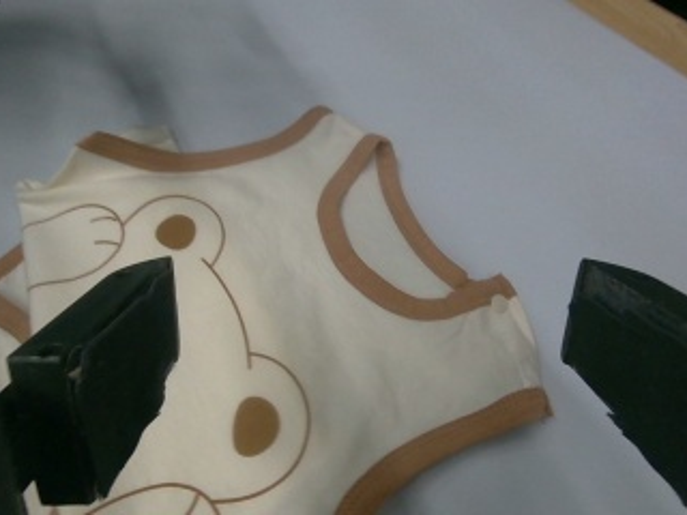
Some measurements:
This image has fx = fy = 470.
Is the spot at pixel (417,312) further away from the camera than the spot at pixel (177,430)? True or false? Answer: true
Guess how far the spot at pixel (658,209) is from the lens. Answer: 27cm
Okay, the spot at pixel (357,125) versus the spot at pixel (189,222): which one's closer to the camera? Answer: the spot at pixel (189,222)
